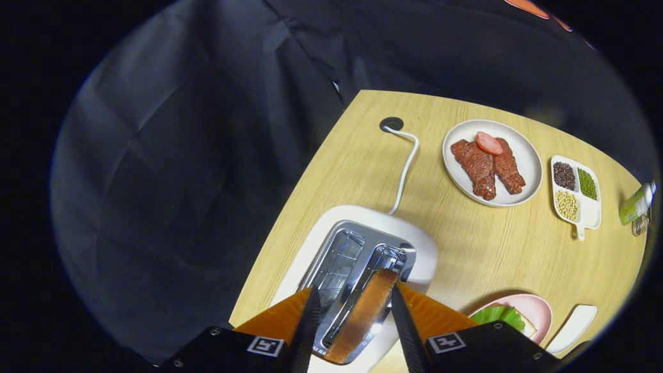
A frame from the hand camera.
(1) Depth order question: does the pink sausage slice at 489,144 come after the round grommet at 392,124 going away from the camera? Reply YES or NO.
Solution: NO
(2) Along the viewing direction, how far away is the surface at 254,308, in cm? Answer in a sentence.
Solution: From where the picture was taken, the surface at 254,308 is about 34.9 cm away.
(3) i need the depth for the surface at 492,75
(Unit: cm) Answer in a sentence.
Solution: The surface at 492,75 sits 37.7 cm from the camera.
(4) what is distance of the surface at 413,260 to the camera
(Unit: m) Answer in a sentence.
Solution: The surface at 413,260 sits 0.150 m from the camera.
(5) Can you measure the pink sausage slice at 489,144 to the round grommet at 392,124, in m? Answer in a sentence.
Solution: A straight line from the pink sausage slice at 489,144 to the round grommet at 392,124 would be 0.229 m long.
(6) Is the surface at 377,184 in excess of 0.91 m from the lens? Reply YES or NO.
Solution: NO
